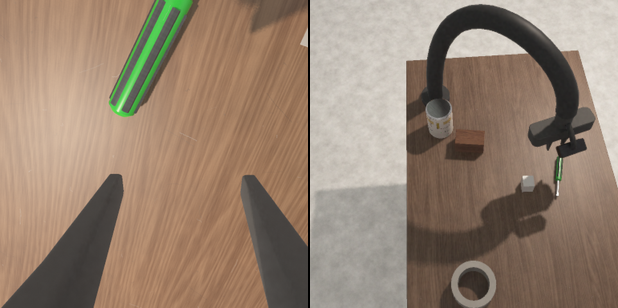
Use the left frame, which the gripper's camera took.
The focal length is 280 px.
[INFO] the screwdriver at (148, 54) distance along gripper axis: 87 millimetres
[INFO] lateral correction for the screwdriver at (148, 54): left
